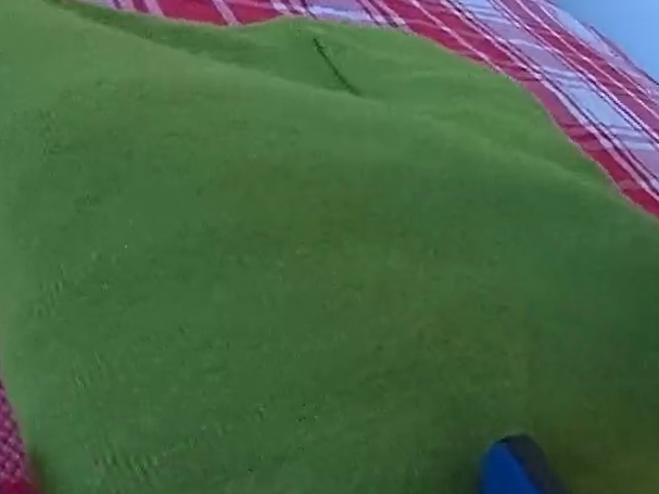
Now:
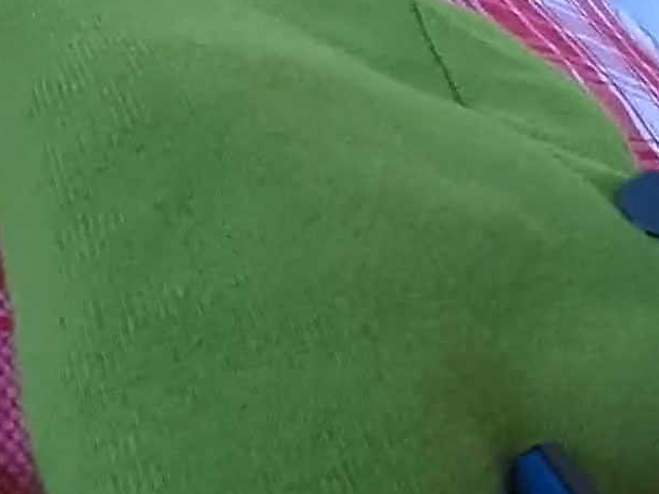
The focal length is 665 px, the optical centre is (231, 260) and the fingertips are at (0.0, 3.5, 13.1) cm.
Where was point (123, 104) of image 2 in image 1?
[84, 158]
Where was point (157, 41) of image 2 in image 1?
[110, 103]
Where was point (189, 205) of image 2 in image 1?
[152, 236]
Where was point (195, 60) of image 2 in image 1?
[147, 115]
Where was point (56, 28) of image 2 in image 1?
[19, 99]
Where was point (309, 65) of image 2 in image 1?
[251, 108]
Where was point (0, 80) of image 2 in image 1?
out of view
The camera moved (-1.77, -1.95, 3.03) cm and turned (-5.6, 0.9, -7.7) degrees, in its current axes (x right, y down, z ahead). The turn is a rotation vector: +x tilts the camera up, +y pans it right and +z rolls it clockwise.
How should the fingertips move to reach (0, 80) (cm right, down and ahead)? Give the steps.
Match in image 1: out of view, so can't triangulate
Depth by eye ≈ 13.8 cm
Right of the camera ≈ -5.1 cm
Down from the camera ≈ -4.0 cm
Offset = (right, down, depth) − fingertips = (-5.1, -4.0, 13.8) − (0.0, 3.5, 13.1) = (-5.1, -7.5, 0.7) cm
Between the fingers? no
